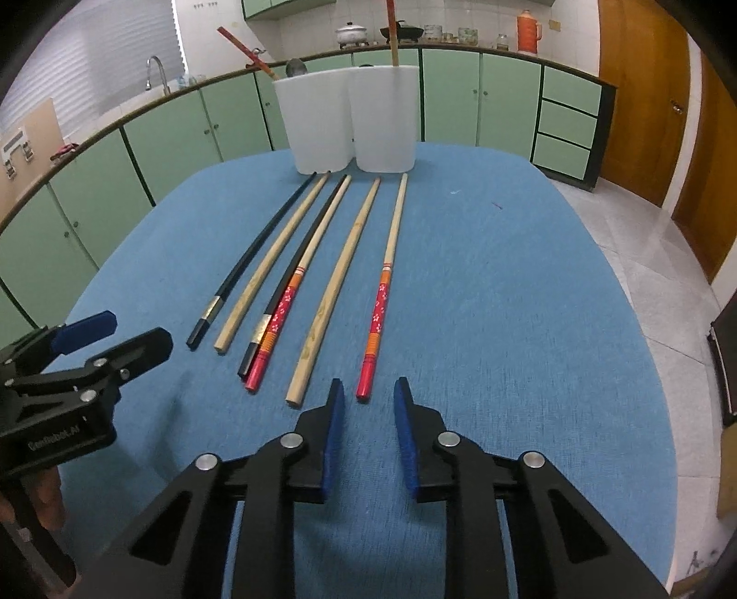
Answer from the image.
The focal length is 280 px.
### From the camera, how far is the pale bamboo chopstick seen at (332, 290) (inches)? Answer in a sentence.
The range from the camera to the pale bamboo chopstick seen at (332, 290) is 6.6 inches.

### From the camera's point of view, how much farther is the point at (263, 101) than the point at (390, 505) (inches)? Answer in a sentence.
The depth of the point at (263, 101) minus the depth of the point at (390, 505) comes out to 51.2 inches.

### Locate any red-handled flowered chopstick and estimate the distance from the camera (inches).
(379, 295), 6.5 inches

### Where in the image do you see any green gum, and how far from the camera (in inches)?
I can't spot any green gum.

### What is the direct line distance between the point at (353, 454) and the point at (444, 288) (inches)? Answer in a sentence.
As the crow flies, the point at (353, 454) to the point at (444, 288) is 4.3 inches.

### How far does the camera sit from the thin black chopstick seen at (242, 264) (inches)? Answer in a sentence.
The photo places the thin black chopstick seen at (242, 264) at a depth of 8.0 inches.

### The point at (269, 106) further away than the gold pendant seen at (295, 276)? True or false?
I don't see the gold pendant anywhere in the frame.

### Any twin white plastic utensil holders in view? True or false?
True

